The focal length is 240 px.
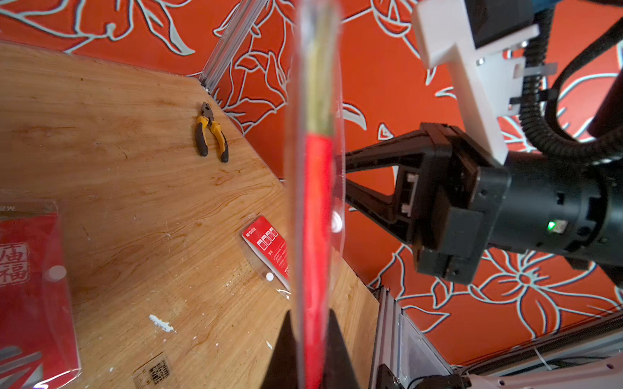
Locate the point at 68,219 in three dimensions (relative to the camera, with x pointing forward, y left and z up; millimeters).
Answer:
(250, 258, -25)

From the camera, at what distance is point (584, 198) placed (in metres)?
0.135

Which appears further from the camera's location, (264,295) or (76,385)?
(264,295)

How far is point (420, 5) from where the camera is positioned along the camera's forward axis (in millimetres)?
129

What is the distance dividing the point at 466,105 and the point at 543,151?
0.048 m

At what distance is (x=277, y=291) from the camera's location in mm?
391

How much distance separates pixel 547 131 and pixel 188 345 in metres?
0.348

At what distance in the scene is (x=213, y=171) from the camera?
45.2 cm

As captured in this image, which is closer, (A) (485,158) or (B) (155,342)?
(A) (485,158)

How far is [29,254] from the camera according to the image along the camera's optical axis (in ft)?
0.683

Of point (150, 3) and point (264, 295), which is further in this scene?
point (150, 3)

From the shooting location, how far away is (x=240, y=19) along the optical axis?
1.913ft

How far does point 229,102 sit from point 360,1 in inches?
16.16

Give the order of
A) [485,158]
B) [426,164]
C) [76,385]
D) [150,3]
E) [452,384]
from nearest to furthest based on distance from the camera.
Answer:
[485,158]
[426,164]
[76,385]
[452,384]
[150,3]

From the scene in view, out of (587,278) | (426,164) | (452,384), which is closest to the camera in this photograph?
(426,164)

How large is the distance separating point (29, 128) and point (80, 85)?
11.9 centimetres

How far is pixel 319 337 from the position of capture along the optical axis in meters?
0.075

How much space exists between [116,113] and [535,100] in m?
0.500

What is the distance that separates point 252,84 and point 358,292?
56.7 centimetres

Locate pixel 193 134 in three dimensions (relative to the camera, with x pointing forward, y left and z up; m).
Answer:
(0.475, 0.239, 0.115)

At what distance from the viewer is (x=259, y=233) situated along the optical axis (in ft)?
1.412

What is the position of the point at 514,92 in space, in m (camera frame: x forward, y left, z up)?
(0.128, -0.109, 0.052)

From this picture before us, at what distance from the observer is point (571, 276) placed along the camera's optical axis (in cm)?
50.3
